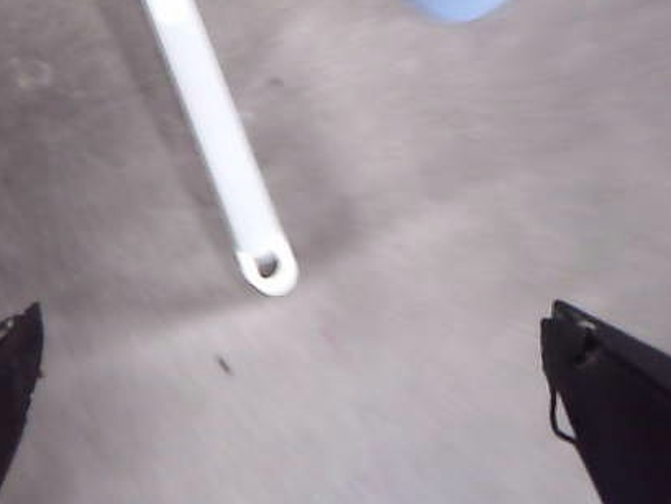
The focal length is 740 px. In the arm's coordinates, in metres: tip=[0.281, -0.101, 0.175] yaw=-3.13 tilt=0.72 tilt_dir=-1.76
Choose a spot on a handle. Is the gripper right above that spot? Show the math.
Handle: at (260, 243)
Spot straight below the gripper: (225, 390)
Gap right in the image ≈ 0.012 m
Gap up in the image ≈ 0.056 m
Image right, in the arm's axes = (cos(yaw), sin(yaw)) = (cos(-3.13), sin(-3.13)) = (-1.000, -0.012)
Image up, in the arm's axes = (-sin(yaw), cos(yaw)) = (0.012, -1.000)
Move = gap right · image right + gap up · image up = 0.012 · (-1.000, -0.012) + 0.056 · (0.012, -1.000) = (-0.011, -0.056) m
Goal = tip + move = (0.281, -0.101) + (-0.011, -0.056) = (0.270, -0.157) m
Length of the move = √((-0.011)² + (-0.056)²) = 0.057 m
Lined up (within 0.02 m)? 0.057 ≥ 0.02, so no
